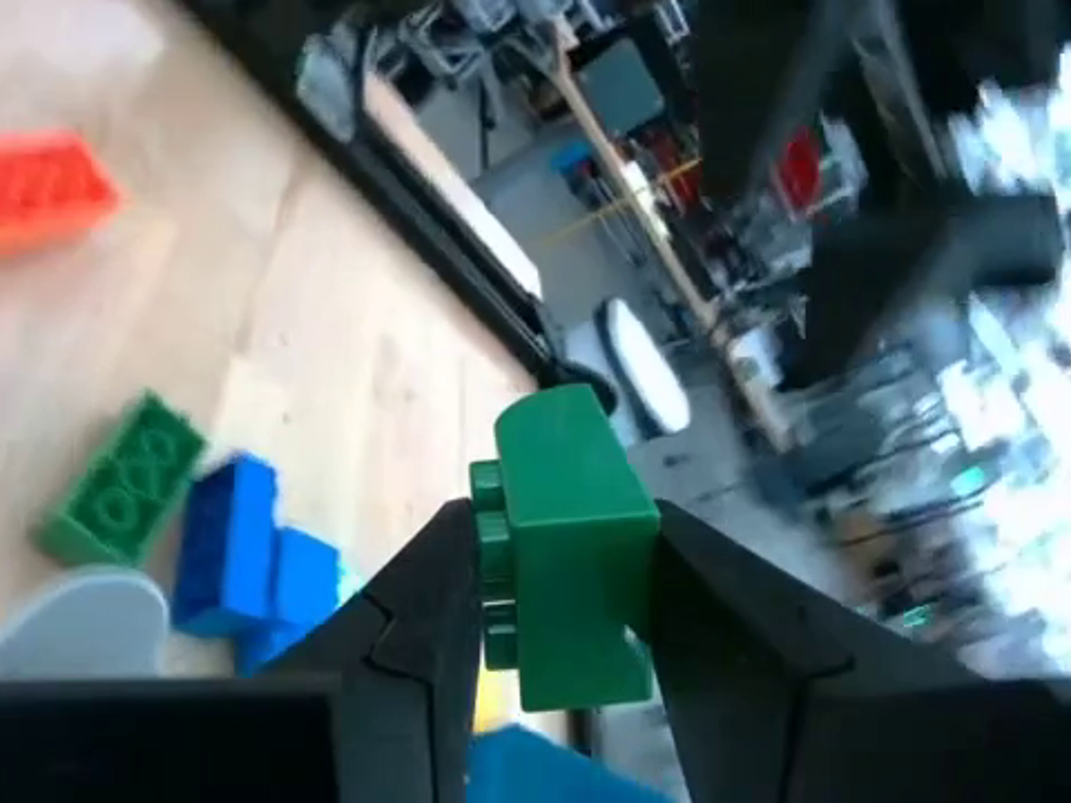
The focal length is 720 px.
Estimate the physical length of the blue brick at (224,601) from the picture. No need to be exact.
I make the blue brick at (224,601) about 7 cm.
Depth of the green brick at (105,523) from the viewer? No need to be exact.
24 cm, roughly.
Would you mind estimating how wide the green brick at (105,523) is? No need to be exact.
Looks like 3 cm.
How much is the width of the blue brick at (224,601)? No need to be exact.
I'd estimate 3 cm.
What is the longest measurement of the green brick at (105,523)? No need to be exact.
I'd say 7 cm.
